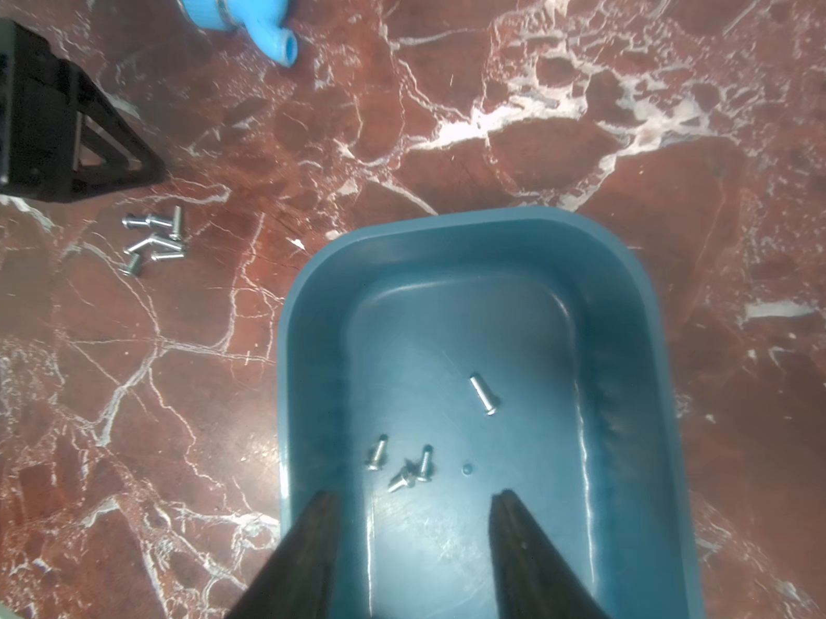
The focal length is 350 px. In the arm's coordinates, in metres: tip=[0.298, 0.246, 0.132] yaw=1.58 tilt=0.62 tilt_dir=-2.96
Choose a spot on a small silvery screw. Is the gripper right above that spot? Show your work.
Small silvery screw: pixel (484, 393)
Going straight down, the gripper lands at: (438, 429)
Error right in the picture ≈ 0.027 m
Error up in the picture ≈ 0.021 m
Picture right, in the arm's axes = (cos(yaw), sin(yaw)) = (cos(1.58), sin(1.58)) = (-0.009, 1.000)
Picture up, in the arm's axes = (-sin(yaw), cos(yaw)) = (-1.000, -0.009)
Move = error right * picture right + error up * picture up = 0.027 * (-0.009, 1.000) + 0.021 * (-1.000, -0.009) = (-0.021, 0.027) m
Target = tip + move = (0.298, 0.246) + (-0.021, 0.027) = (0.277, 0.273) m
Length of the move = sqrt((-0.021)^2 + 0.027^2) = 0.034 m
Lined up (within 0.02 m)? 0.034 >= 0.02, so no
